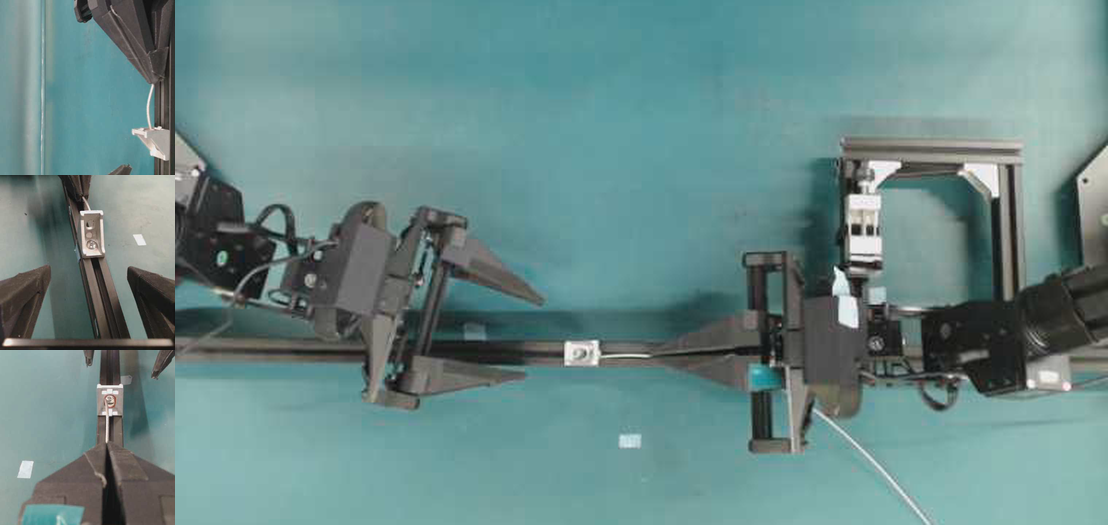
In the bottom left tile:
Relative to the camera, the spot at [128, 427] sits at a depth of 25 cm.
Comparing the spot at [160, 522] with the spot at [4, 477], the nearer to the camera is the spot at [160, 522].
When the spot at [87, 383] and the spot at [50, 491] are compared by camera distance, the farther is the spot at [87, 383].
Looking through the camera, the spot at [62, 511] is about 7 cm away.
